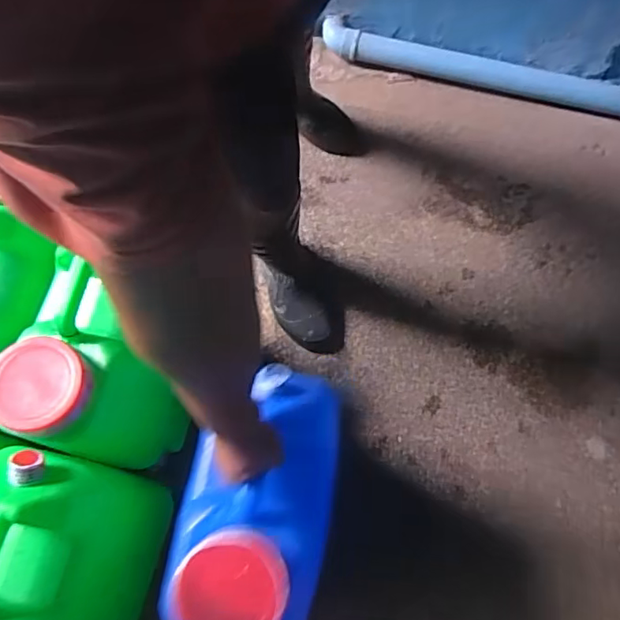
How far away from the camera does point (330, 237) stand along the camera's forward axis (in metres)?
1.245

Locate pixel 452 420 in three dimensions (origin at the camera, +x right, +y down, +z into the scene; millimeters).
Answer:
(277, 216, 1081)

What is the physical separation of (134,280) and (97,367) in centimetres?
44.6

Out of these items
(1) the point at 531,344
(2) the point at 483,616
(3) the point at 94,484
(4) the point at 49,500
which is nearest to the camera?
(4) the point at 49,500

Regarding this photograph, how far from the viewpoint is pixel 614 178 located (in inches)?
50.56

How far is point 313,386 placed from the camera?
72.7cm

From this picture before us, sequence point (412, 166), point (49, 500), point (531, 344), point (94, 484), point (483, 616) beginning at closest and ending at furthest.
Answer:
point (49, 500), point (94, 484), point (483, 616), point (531, 344), point (412, 166)

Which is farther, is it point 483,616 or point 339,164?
point 339,164

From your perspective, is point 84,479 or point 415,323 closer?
point 84,479

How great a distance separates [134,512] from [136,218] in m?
0.715

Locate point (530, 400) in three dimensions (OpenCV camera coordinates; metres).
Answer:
(0.430, 0.177, 1.088)

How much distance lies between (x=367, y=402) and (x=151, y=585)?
51.7cm

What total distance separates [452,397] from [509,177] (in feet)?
1.738

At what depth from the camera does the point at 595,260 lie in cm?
120.5

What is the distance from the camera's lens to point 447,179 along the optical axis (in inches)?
49.69

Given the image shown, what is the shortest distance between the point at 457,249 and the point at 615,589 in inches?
27.66

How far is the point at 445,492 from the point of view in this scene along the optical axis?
1028 mm

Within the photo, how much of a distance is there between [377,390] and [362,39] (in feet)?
2.767

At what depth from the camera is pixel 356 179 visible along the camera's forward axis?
1.295 m

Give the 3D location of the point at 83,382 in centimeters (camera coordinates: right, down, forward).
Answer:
(-28.2, 9.1, 68.9)

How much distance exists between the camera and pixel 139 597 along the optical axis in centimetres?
90.0

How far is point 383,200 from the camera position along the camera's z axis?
126.8 cm

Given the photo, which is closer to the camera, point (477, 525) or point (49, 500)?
point (49, 500)
